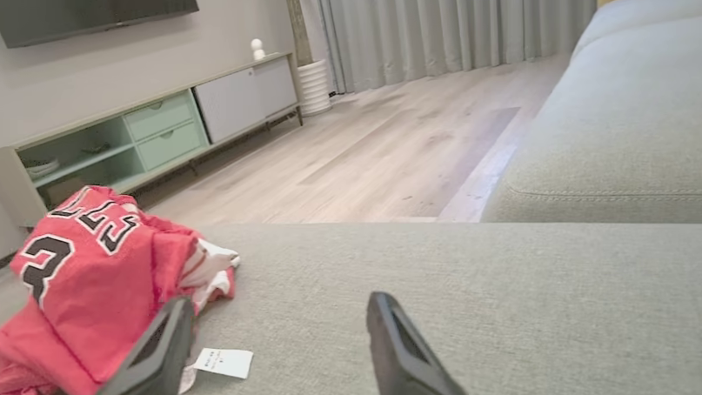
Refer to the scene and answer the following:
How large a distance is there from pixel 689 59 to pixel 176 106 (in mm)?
2025

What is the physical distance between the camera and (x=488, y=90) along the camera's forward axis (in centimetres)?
277.0

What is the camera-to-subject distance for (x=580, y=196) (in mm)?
519

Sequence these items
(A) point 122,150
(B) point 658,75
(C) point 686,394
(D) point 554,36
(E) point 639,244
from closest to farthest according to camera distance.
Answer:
(C) point 686,394 < (E) point 639,244 < (B) point 658,75 < (A) point 122,150 < (D) point 554,36

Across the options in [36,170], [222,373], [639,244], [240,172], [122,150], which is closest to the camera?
[222,373]

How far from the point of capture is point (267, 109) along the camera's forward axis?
2.81m

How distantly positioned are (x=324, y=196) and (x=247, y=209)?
0.33m

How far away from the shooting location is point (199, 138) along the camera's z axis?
2342 mm

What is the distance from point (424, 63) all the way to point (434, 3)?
412 mm

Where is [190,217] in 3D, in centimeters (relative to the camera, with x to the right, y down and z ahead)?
(-69.4, 8.0, 180.3)

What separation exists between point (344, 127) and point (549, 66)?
129.1 centimetres

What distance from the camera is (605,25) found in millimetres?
1645

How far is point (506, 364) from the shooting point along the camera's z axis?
0.22 m

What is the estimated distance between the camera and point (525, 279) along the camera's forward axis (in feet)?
0.96

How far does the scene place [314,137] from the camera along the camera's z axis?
270.4 cm

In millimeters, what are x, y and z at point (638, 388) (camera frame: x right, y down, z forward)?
(125, 84, 196)

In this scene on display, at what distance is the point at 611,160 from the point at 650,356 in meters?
0.37

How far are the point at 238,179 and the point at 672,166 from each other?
6.337 feet

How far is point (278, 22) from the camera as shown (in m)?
3.44

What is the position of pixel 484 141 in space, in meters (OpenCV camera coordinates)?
(0.515, -0.210, 1.865)

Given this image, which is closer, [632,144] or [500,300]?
[500,300]

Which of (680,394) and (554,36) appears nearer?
(680,394)

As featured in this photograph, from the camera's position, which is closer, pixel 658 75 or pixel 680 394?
pixel 680 394
